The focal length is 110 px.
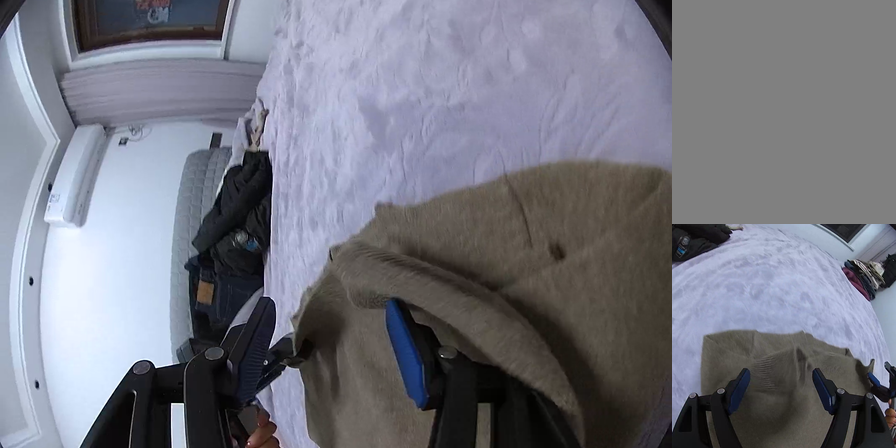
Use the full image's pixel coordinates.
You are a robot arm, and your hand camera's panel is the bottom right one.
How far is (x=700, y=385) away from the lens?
0.109 metres

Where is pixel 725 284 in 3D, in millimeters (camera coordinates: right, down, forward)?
(-126, -115, 187)

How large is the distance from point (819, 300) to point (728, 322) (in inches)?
9.74

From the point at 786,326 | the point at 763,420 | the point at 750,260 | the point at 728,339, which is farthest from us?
the point at 750,260

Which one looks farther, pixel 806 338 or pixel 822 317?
pixel 822 317

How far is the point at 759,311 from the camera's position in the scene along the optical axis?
195 mm

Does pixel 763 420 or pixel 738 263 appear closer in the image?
pixel 763 420

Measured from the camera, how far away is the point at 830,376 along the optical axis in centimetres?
19.7

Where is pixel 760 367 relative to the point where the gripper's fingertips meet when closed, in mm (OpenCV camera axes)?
(-32, 6, 23)

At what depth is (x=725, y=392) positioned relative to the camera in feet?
0.212

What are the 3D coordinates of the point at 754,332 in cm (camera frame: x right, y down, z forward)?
(-4.9, -0.5, 17.3)

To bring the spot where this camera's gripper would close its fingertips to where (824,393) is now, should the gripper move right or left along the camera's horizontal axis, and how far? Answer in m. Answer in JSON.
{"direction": "right", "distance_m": 0.038}

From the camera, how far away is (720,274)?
0.191m

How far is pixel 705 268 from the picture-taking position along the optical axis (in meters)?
0.182

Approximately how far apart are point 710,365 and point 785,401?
0.127 meters

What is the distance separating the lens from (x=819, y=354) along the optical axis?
0.675 ft

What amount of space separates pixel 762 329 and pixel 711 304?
0.114m

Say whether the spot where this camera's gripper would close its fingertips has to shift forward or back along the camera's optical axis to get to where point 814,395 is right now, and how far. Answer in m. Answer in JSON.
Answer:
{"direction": "forward", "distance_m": 0.030}

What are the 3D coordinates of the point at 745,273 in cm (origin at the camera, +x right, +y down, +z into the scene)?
(-9.5, -15.8, 21.9)

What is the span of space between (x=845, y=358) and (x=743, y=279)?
0.305 meters

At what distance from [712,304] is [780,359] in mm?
162

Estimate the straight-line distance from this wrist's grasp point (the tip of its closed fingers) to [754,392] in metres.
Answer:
0.059

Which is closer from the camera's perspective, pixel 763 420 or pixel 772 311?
pixel 763 420

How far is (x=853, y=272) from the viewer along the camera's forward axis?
529 millimetres

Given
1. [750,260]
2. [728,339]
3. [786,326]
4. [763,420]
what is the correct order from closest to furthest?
1. [763,420]
2. [728,339]
3. [786,326]
4. [750,260]

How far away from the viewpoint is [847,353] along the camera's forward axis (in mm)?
244

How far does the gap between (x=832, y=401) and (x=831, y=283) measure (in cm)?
45.8
